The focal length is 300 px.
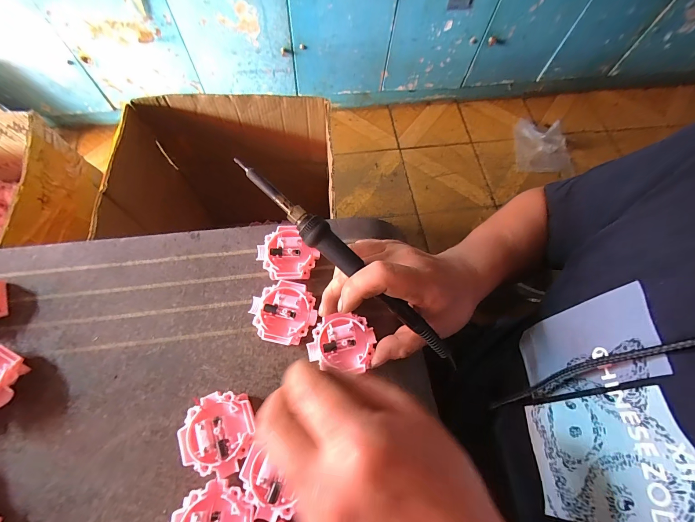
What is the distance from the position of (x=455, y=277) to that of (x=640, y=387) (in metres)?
0.128

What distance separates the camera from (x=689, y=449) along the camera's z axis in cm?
16.3

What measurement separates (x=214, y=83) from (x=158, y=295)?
3.515 ft

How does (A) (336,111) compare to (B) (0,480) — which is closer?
(B) (0,480)

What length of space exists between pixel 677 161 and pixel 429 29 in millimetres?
1096

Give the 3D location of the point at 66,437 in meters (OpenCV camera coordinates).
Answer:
(-0.211, 0.133, 0.228)

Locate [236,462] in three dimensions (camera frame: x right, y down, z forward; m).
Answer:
(-0.079, 0.143, 0.216)

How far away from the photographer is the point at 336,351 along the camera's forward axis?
9.72 inches

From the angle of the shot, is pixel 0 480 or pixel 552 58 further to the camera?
pixel 552 58

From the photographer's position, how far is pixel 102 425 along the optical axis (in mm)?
232

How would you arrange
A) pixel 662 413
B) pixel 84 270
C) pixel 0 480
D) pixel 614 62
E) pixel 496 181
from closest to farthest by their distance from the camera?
pixel 662 413, pixel 0 480, pixel 84 270, pixel 496 181, pixel 614 62

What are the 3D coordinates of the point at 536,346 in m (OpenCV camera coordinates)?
(0.171, 0.077, 0.274)

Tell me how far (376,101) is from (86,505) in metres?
1.388

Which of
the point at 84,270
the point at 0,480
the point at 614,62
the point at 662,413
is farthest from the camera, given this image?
the point at 614,62

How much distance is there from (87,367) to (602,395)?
15.45 inches

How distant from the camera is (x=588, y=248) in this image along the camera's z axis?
25.4 cm

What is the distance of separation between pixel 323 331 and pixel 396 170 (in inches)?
40.12

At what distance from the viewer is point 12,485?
8.56 inches

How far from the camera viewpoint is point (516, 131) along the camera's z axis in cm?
128.1

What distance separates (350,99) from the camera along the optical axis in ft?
4.048

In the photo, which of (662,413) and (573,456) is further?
(573,456)

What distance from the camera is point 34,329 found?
258 millimetres

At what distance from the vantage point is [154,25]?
2.904 ft
